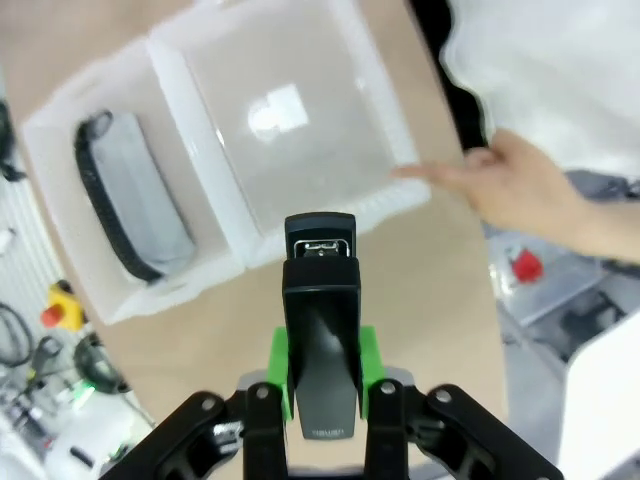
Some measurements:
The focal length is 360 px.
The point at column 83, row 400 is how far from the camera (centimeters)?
60.8 centimeters
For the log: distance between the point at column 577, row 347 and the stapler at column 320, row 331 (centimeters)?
186.6 centimeters
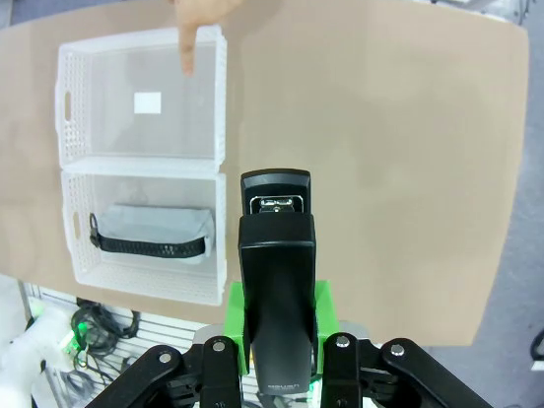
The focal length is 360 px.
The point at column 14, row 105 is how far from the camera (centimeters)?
59.9 centimeters
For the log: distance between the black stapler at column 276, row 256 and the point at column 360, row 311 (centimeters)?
54.5 centimeters
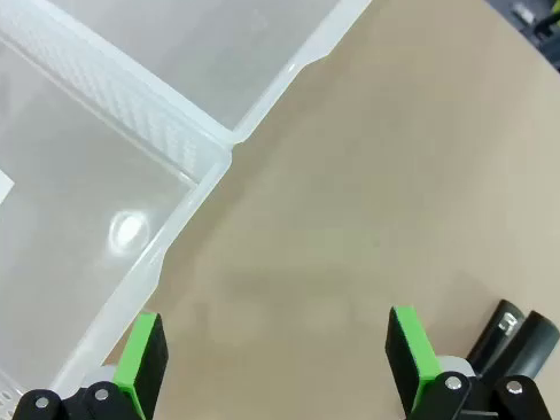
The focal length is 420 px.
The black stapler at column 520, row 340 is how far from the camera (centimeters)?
23.9 centimeters
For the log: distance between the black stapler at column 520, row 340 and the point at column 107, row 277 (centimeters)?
27.2 centimeters
